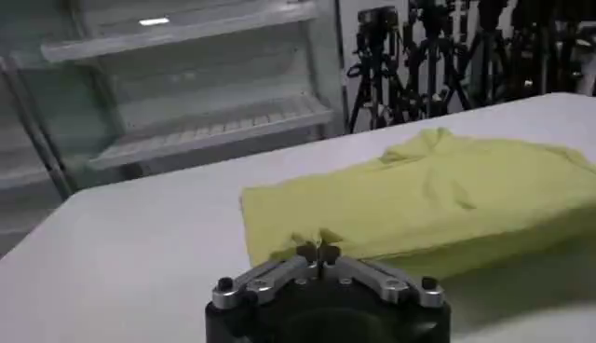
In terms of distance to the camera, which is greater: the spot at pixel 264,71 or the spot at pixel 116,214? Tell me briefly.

The farther one is the spot at pixel 264,71.

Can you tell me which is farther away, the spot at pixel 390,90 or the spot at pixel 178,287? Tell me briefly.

That would be the spot at pixel 390,90.

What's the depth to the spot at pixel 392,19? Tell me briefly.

Depth: 110.6 cm.

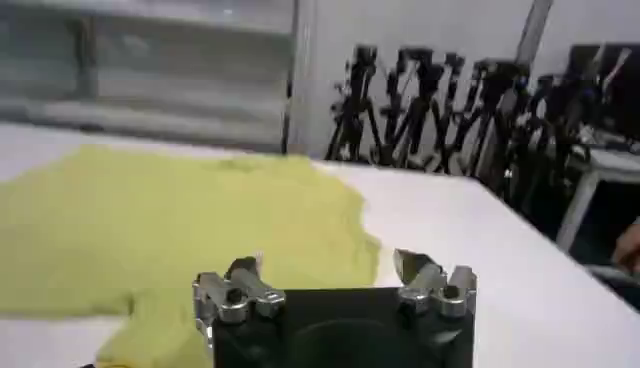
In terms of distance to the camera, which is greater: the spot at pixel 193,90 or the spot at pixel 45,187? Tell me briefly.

The farther one is the spot at pixel 193,90.

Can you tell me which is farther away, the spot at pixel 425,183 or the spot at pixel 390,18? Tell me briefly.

That would be the spot at pixel 390,18.

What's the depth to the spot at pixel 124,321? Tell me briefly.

Depth: 26.6 cm.

